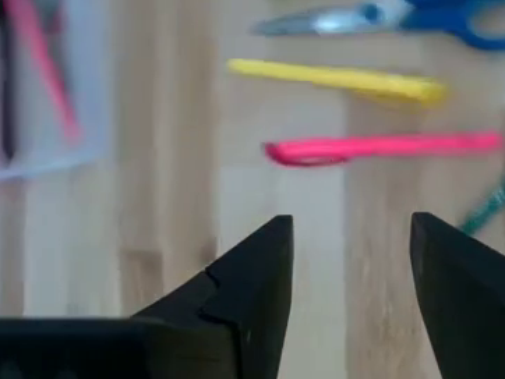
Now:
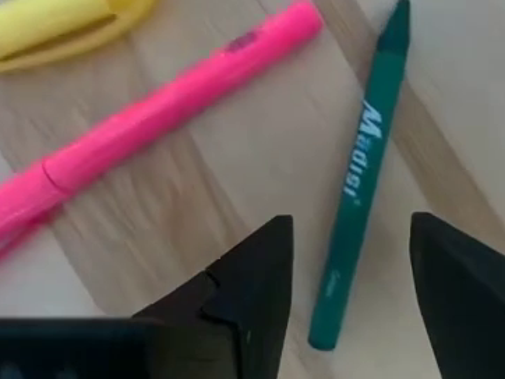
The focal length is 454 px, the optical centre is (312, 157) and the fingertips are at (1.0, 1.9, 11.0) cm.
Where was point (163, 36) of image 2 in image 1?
[433, 116]
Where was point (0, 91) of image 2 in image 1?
[360, 103]
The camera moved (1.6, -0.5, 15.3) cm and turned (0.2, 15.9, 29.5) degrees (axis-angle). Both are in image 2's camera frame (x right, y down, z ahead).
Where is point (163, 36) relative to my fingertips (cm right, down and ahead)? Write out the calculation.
In image 1: (433, 116)
Lens distortion: small
Without the rotation = (433, 116) rotated by (-0.2, -15.9, -29.5) degrees = (275, 97)
Parallax in x = 275 - 163 = 112 px
Pixels from centre = 275 - 312 = -37 px
Depth = (focal length * move right - pixels from centre * move ahead) / parallax = (454 * 1.6 - (-37) * 15.3) / 112 = (726.4 - (-566.1)) / 112 = 1292.5 / 112 = 11.5 cm
Right of the camera = (x - centre x) * depth / focal length = (163 - 312) * 11.5 / 454 = -3.8 cm
Down from the camera = (y - centre y) * depth / focal length = (36 - 157) * 11.5 / 454 = -3.1 cm
Offset = (right, down, depth) - fingertips = (-3.8, -3.1, 11.5) - (1.0, 1.9, 11.0) = (-4.8, -5.0, 0.5) cm
Between the fingers? no
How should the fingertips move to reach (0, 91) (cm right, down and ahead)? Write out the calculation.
In image 1: (360, 103)
Lens distortion: small
Without the rotation = (360, 103) rotated by (-0.2, -15.9, -29.5) degrees = (205, 119)
Parallax in x = 205 - 0 = 205 px
Pixels from centre = 205 - 312 = -107 px
Depth = (focal length * move right - pixels from centre * move ahead) / parallax = (454 * 1.6 - (-107) * 15.3) / 205 = (726.4 - (-1637.1)) / 205 = 2363.5 / 205 = 11.5 cm
Right of the camera = (x - centre x) * depth / focal length = (0 - 312) * 11.5 / 454 = -7.9 cm
Down from the camera = (y - centre y) * depth / focal length = (91 - 157) * 11.5 / 454 = -1.7 cm
Offset = (right, down, depth) - fingertips = (-7.9, -1.7, 11.5) - (1.0, 1.9, 11.0) = (-8.9, -3.6, 0.5) cm
Between the fingers? no
